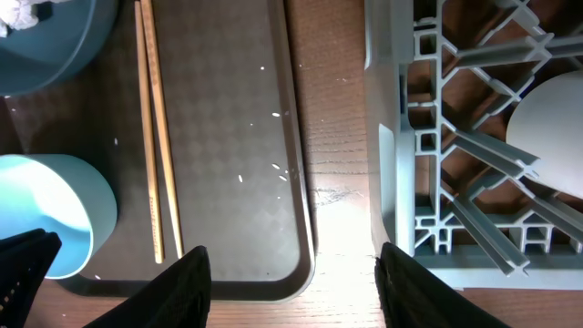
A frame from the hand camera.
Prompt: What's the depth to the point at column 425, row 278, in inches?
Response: 2.7 in.

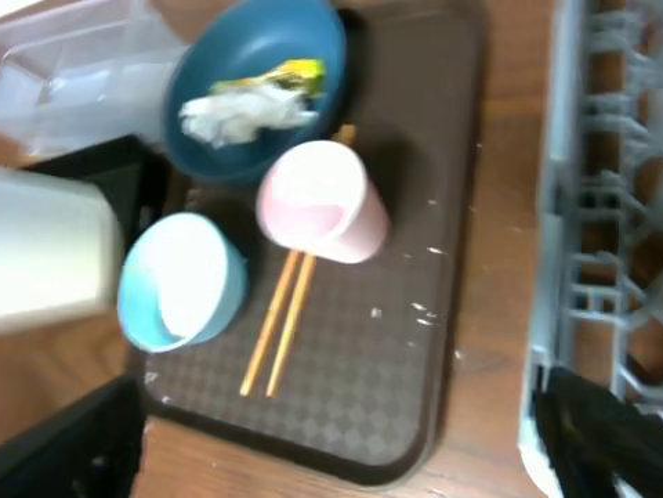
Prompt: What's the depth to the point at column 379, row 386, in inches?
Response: 12.8 in.

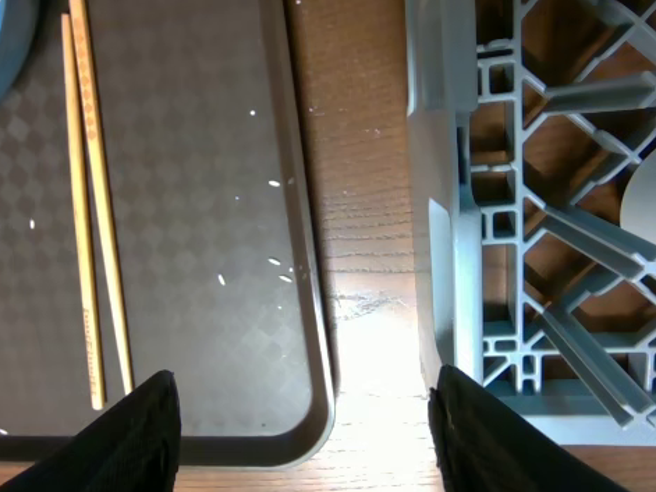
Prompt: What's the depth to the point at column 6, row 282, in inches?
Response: 10.9 in.

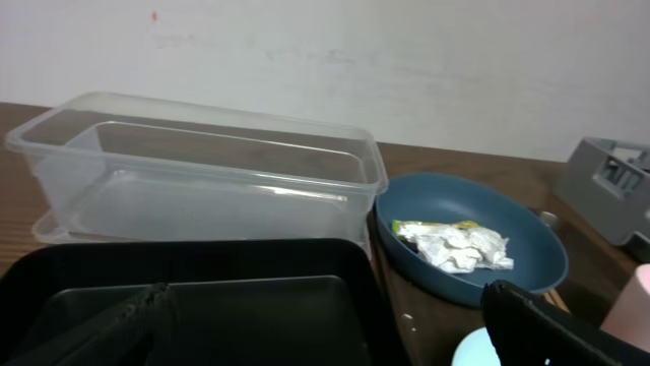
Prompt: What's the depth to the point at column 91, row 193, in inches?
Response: 11.4 in.

